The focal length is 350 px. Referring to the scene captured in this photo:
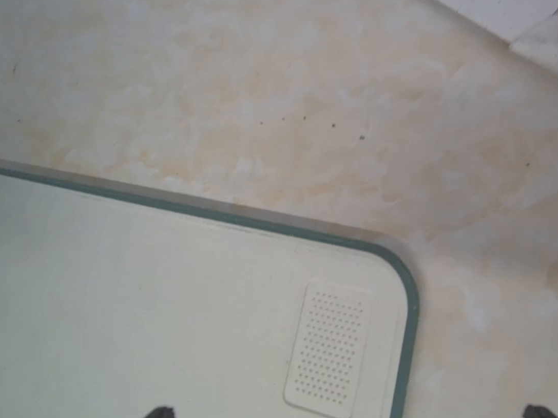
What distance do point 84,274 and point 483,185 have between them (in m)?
0.286

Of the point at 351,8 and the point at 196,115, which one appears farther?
the point at 196,115

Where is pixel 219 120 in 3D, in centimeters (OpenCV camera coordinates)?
(-4.1, -6.2, 27.6)

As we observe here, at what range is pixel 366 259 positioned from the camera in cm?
21.3

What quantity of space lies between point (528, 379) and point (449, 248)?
0.079 meters

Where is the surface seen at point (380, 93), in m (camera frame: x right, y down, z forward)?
(0.072, -0.076, 0.232)

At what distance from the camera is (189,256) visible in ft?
0.855

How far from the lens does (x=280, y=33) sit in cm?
27.2

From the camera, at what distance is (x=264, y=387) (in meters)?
0.222

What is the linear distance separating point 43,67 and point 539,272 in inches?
16.58

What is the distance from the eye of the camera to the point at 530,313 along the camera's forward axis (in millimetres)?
172

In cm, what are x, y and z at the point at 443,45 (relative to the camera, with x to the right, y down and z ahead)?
(11.5, -10.7, 22.2)

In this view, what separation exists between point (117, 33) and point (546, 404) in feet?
1.330

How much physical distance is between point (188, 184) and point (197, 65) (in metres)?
0.092

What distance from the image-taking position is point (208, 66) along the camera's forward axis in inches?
11.43

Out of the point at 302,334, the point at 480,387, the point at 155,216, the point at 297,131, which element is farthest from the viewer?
the point at 155,216

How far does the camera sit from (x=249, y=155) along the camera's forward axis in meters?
0.260

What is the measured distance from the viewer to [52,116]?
0.338 metres

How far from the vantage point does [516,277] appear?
0.586 ft

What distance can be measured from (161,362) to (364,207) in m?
0.165

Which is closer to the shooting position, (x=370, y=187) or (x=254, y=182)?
(x=370, y=187)

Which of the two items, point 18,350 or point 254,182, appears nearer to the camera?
point 254,182

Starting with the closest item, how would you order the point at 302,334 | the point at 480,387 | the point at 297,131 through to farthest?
the point at 480,387 < the point at 302,334 < the point at 297,131
